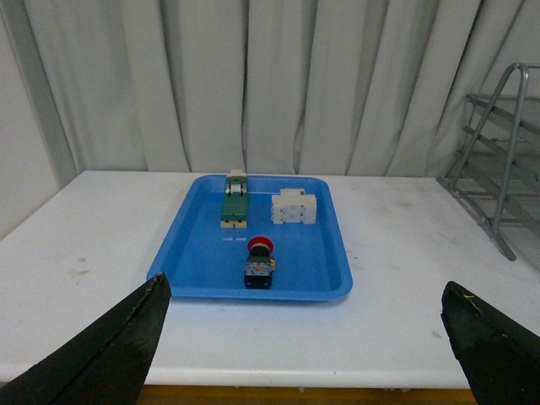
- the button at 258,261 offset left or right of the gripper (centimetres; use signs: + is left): 2.3
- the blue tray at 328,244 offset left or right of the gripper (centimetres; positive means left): -8.3
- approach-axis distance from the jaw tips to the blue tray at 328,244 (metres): 0.347
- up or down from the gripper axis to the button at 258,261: down
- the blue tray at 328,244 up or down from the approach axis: down
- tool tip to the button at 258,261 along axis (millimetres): 281
